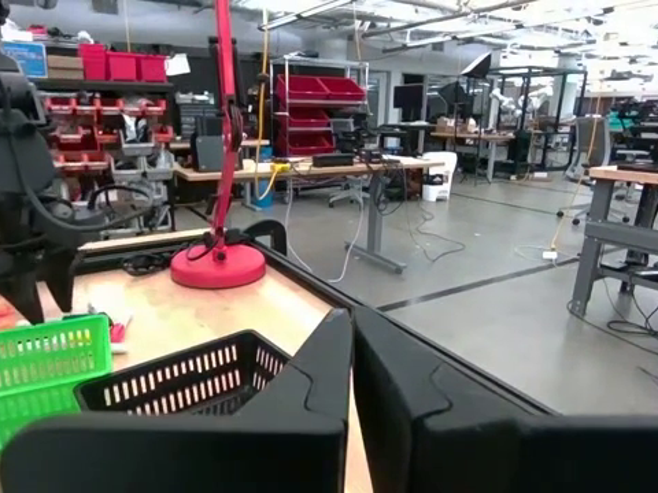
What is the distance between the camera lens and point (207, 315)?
21.64 inches

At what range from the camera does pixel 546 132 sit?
5.525 metres

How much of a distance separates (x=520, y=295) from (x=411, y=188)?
2.414 metres

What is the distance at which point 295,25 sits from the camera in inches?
204.90

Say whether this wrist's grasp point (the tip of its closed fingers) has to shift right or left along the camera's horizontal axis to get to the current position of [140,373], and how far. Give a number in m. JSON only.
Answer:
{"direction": "left", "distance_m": 0.149}

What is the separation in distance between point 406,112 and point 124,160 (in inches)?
155.75

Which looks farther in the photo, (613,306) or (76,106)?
(613,306)

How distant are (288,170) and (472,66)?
375.3 centimetres

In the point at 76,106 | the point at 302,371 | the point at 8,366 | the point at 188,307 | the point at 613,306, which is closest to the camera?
the point at 302,371

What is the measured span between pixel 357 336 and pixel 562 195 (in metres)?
5.897

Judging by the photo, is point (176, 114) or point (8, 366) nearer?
point (8, 366)

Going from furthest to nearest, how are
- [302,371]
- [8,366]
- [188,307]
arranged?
[188,307] > [8,366] > [302,371]

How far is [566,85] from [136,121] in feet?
17.019

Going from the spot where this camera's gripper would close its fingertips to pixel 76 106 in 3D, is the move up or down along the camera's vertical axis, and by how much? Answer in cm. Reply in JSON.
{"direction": "up", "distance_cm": 67.8}

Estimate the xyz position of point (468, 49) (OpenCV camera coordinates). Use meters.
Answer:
(1.686, -2.398, 5.530)

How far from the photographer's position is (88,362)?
1.341 ft

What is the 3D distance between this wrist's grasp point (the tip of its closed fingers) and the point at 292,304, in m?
0.485

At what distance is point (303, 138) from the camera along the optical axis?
5168 millimetres

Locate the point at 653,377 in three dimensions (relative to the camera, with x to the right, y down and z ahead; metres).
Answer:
(1.329, 0.538, 1.905)

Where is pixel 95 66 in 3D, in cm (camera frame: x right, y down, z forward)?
(-108.7, -83.9, 199.5)

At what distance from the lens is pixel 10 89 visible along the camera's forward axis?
1.380 feet

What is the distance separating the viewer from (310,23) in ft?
17.202

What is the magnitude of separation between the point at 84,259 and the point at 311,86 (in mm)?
4789

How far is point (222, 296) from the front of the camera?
607 millimetres

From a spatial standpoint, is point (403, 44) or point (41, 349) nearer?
point (41, 349)

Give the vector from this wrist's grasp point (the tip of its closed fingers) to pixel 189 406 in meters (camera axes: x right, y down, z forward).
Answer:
(-0.120, 0.115, 0.256)

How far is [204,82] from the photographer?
4.305 m
